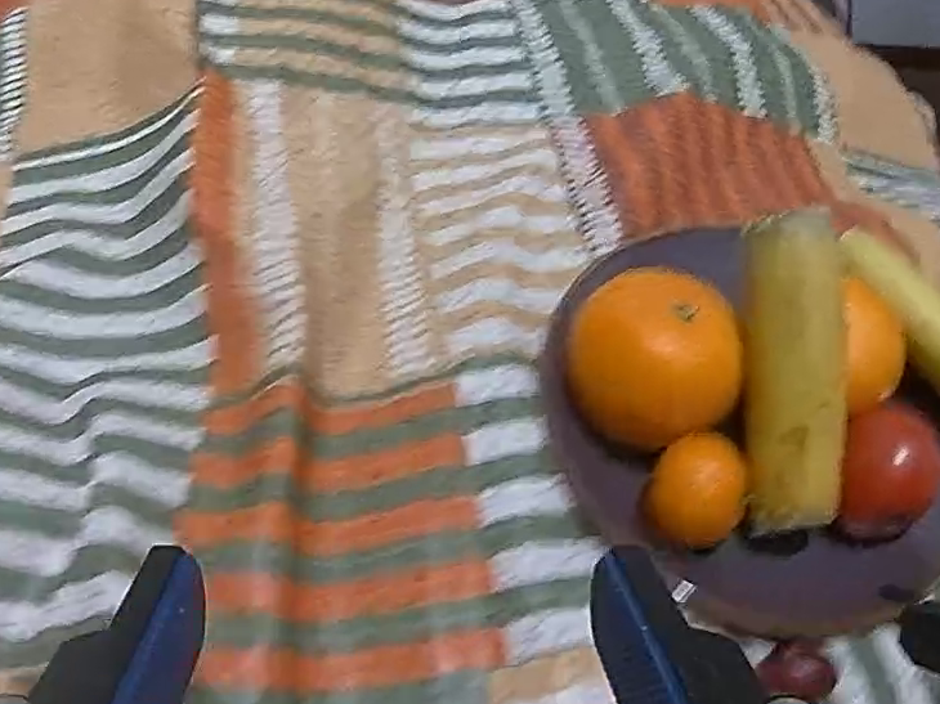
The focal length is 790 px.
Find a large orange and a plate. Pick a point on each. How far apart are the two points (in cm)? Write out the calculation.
Large orange: at (653, 350), depth ≈ 25.9 cm
Plate: at (824, 583), depth ≈ 24.8 cm
Gap in the image plane ≈ 10.7 cm
Depth gap = 25.9 - 24.8 = 1.1 cm
Distance = √(gap in the image plane² + depth gap²) = √(10.7² + 1.1²) = 10.8 cm
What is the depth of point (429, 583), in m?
0.255
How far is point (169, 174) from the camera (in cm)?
35.9
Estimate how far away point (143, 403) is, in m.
0.292
